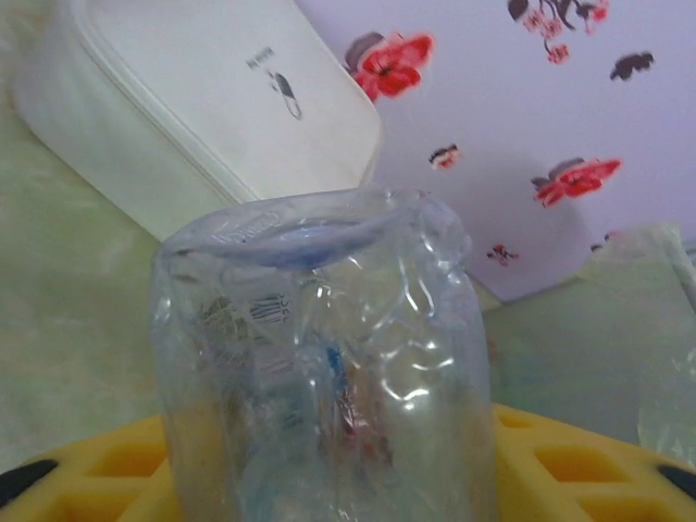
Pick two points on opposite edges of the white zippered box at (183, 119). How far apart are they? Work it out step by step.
Actual size ≈ 30.8 cm
Edges: (25, 119), (380, 119)
Size in pixels = 380 - 25 = 355 px
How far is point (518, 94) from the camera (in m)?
0.507
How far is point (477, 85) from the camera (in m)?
0.498
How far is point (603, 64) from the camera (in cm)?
47.7
